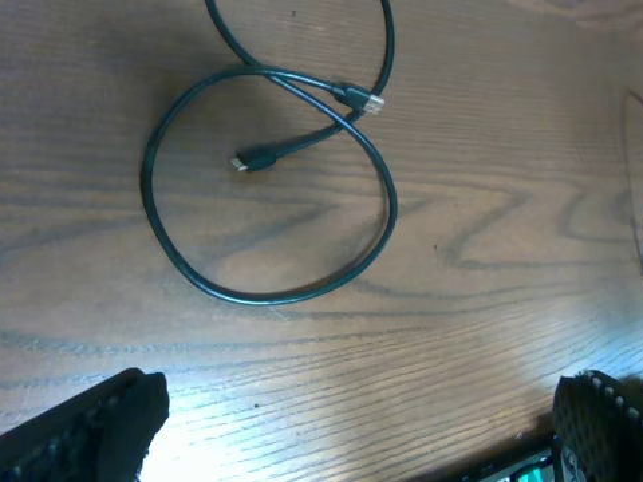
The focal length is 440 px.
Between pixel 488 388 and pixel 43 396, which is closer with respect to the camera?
pixel 43 396

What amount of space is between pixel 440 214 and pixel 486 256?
57mm

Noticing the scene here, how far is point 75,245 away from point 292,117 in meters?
0.15

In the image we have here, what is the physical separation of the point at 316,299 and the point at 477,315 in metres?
0.14

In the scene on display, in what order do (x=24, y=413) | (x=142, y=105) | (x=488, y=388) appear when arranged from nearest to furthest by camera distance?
(x=24, y=413) → (x=142, y=105) → (x=488, y=388)

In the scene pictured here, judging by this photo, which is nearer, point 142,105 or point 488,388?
point 142,105

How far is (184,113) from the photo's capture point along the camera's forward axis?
0.27 metres

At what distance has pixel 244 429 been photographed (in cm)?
26.1

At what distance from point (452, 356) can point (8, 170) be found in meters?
0.30

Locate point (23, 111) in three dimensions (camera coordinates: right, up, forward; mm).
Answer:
(-151, 66, 237)

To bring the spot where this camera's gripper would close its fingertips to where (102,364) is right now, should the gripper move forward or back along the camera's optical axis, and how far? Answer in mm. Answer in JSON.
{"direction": "forward", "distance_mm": 143}

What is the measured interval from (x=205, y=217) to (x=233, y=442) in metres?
0.13

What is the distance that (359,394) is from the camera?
0.956ft

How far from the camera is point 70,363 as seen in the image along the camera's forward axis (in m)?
0.23

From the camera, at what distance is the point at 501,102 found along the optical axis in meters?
0.37

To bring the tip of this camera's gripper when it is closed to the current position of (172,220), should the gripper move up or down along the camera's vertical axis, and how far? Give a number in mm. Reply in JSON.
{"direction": "up", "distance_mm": 46}

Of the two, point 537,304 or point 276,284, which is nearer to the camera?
point 276,284

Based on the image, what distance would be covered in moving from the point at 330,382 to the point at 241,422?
5.9cm

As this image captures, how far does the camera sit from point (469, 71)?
14.23 inches

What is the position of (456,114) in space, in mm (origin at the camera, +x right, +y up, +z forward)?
(112, 105, 350)

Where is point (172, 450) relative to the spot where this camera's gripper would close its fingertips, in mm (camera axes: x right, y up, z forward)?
(-90, -81, 151)

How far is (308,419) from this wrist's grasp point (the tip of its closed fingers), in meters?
0.20

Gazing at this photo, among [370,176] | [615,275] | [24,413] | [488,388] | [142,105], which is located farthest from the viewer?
[615,275]

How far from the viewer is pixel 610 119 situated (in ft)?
1.43

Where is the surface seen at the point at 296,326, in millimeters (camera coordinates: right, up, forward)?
(-15, -54, 280)

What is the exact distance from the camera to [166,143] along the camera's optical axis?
0.858ft

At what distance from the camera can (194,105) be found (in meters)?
0.27
